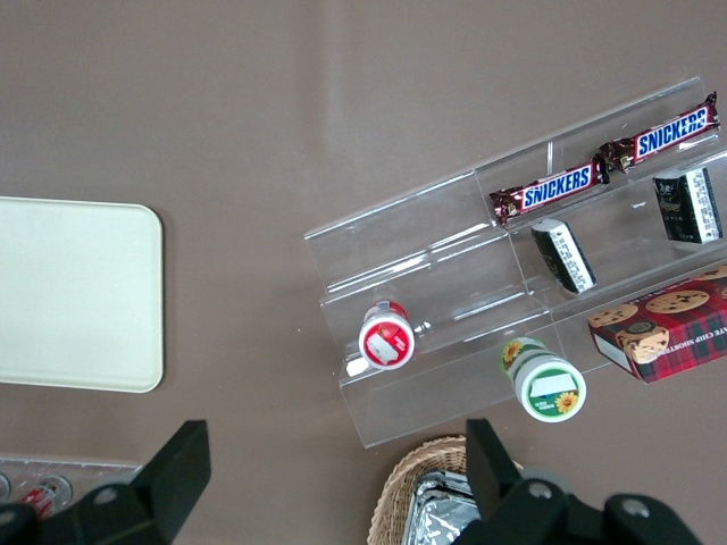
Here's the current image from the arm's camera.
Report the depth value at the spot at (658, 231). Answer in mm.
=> 557 millimetres
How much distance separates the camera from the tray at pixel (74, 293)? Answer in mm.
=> 614 millimetres
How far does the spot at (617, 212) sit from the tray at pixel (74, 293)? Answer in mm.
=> 713 millimetres
